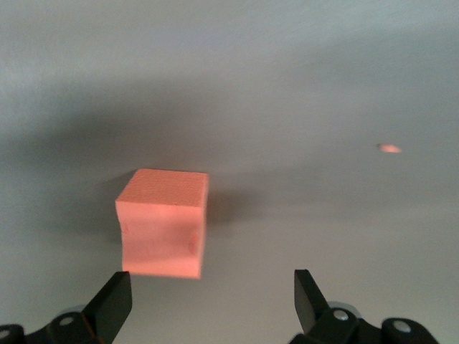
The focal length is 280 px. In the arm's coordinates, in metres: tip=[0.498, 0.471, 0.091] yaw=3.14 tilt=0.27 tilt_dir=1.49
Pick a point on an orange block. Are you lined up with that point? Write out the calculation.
Orange block: pixel (161, 203)
Spot straight below the gripper: (220, 201)
Error right in the image ≈ -0.036 m
Error up in the image ≈ 0.028 m
Image right, in the arm's axes = (cos(yaw), sin(yaw)) = (cos(3.14), sin(3.14)) = (-1.000, 0.002)
Image up, in the arm's axes = (-sin(yaw), cos(yaw)) = (-0.002, -1.000)
Move = error right × image right + error up × image up = -0.036 × (-1.000, 0.002) + 0.028 × (-0.002, -1.000) = (0.036, -0.028) m
Goal = tip + move = (0.498, 0.471) + (0.036, -0.028) = (0.534, 0.443) m
Distance to move = √(0.036² + (-0.028)²) = 0.046 m
Lined up (within 0.02 m)? 0.046 ≥ 0.02, so no
